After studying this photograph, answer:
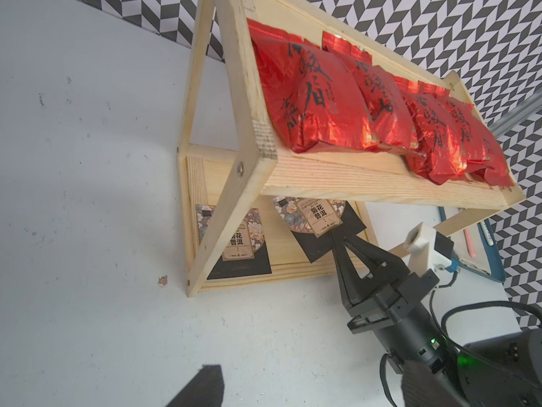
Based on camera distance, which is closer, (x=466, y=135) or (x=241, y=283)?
(x=466, y=135)

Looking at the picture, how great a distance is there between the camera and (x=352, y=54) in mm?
195

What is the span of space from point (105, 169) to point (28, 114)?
0.089 metres

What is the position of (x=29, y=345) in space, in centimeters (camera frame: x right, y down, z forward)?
(-19.9, 11.2, 22.6)

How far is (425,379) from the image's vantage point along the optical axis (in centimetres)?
7.0

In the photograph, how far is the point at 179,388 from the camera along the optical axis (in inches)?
9.69

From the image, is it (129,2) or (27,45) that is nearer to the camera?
(27,45)

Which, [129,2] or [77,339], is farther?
[129,2]

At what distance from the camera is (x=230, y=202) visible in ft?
0.481

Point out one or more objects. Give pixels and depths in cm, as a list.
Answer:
- pale wooden shelf (348,180): 15.4 cm

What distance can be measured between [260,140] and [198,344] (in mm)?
239

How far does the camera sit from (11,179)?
28.0 cm

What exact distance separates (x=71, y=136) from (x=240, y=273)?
0.241 metres

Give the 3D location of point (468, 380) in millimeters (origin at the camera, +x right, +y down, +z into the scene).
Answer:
(159, 134, 175)

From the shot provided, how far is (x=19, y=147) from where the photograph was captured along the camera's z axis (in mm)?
298

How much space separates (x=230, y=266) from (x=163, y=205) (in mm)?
108

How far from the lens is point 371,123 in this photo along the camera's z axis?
0.144 m

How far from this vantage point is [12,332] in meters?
0.226
